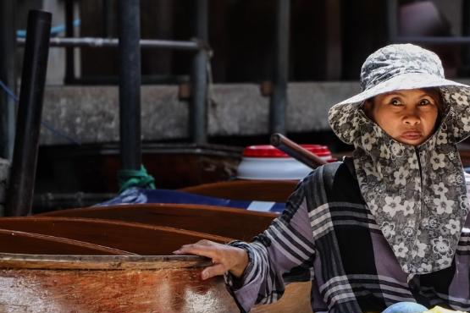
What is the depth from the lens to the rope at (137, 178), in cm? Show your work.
Opposite edges: (118, 179), (154, 179)
Real size parallel to the image plane ≈ 20.0 cm
Size in pixels = 154 - 118 = 36 px
Focal length ≈ 2520 px
Depth = focal length * real size / size in pixels = 2520 * 20.0 / 36 = 1400.0 cm
